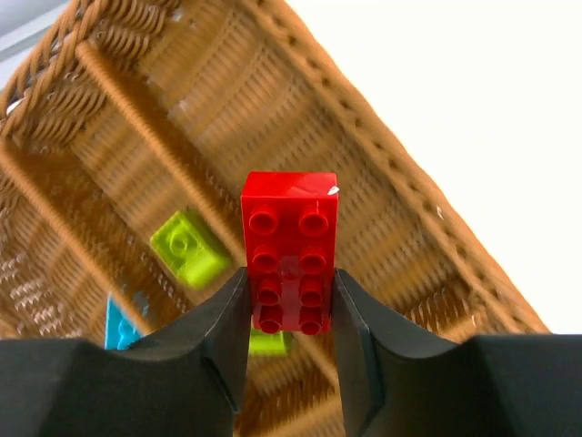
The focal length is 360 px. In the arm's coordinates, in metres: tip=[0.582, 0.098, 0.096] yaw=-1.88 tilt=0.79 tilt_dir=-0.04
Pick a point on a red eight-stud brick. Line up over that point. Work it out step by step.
Red eight-stud brick: at (290, 228)
Where the gripper would land: (290, 274)
Error right in the image ≈ 0.008 m
Error up in the image ≈ 0.022 m
Image right, in the arm's axes = (cos(yaw), sin(yaw)) = (cos(-1.88), sin(-1.88)) = (-0.304, -0.953)
Image up, in the arm's axes = (-sin(yaw), cos(yaw)) = (0.953, -0.304)
Move = error right × image right + error up × image up = 0.008 × (-0.304, -0.953) + 0.022 × (0.953, -0.304) = (0.019, -0.014) m
New position = tip + move = (0.582, 0.098) + (0.019, -0.014) = (0.601, 0.084) m
Length of the move = √(0.019² + (-0.014)²) = 0.024 m
Lined up to begin with (within 0.02 m)? 0.024 ≥ 0.02, so no
